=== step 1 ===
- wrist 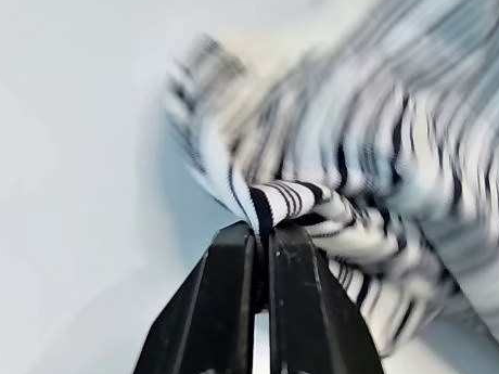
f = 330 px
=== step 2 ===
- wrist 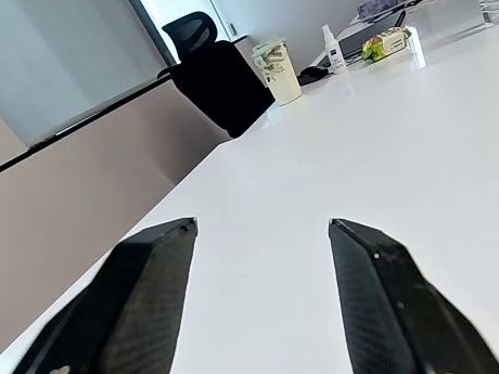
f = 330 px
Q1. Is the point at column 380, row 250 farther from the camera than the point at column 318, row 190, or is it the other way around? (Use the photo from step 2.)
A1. The point at column 318, row 190

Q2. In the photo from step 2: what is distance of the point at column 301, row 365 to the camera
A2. 19.6 centimetres

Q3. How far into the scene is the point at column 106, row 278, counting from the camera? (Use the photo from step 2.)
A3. 6.5 centimetres

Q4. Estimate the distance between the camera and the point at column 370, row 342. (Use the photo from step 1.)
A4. 5.7 centimetres

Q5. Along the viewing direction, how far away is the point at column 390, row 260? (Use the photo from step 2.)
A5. 6.5 centimetres

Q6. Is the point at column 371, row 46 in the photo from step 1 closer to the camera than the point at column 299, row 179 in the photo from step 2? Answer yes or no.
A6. Yes

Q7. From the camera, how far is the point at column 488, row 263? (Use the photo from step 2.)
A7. 18.6 centimetres

